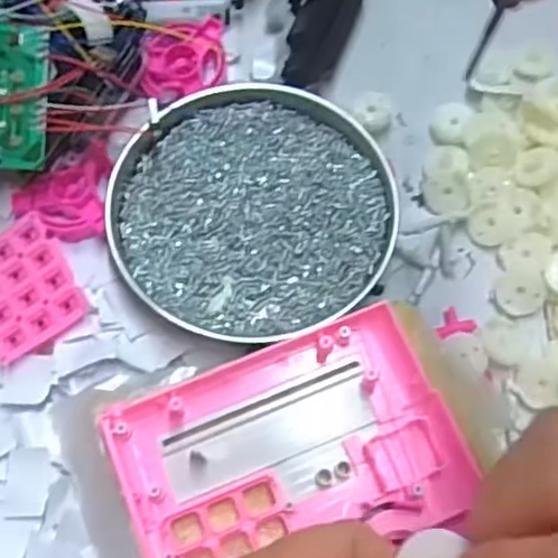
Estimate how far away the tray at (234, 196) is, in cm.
35.0
